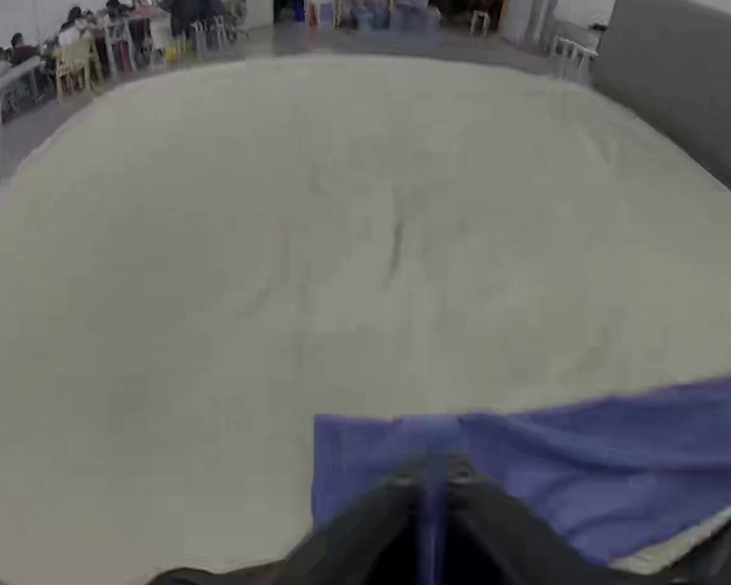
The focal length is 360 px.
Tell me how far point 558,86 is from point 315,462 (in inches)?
55.46

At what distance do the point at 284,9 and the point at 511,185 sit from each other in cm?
734.9

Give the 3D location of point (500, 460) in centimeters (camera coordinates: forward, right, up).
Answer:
(24.1, 10.0, -12.9)

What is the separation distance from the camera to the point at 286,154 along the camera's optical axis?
0.560 metres

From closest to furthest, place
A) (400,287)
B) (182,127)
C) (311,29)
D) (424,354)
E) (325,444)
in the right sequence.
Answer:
(325,444) < (424,354) < (400,287) < (182,127) < (311,29)

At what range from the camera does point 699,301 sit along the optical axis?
1.135ft

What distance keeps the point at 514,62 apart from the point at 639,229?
193.18 inches

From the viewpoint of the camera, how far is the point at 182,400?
0.917 ft

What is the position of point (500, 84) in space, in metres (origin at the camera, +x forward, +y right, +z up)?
(0.955, 0.404, 0.668)

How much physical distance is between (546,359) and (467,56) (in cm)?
494.9

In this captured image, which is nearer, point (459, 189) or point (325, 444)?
point (325, 444)

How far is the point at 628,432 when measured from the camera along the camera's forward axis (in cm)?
23.9

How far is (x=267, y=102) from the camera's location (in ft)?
2.447

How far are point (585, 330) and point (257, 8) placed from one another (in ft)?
23.879

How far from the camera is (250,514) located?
22.1 cm

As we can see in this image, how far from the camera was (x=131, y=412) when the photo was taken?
0.882 ft

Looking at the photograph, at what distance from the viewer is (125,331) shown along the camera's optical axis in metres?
0.325

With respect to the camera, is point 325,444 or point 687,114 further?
point 687,114

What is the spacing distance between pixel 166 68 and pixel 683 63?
486.8cm

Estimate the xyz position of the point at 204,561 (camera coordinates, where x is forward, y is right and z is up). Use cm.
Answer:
(19.6, -12.5, -18.8)

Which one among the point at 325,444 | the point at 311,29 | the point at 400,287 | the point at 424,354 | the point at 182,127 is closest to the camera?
the point at 325,444

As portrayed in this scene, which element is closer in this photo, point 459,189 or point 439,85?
point 459,189

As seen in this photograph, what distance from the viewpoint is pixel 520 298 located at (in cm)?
35.1
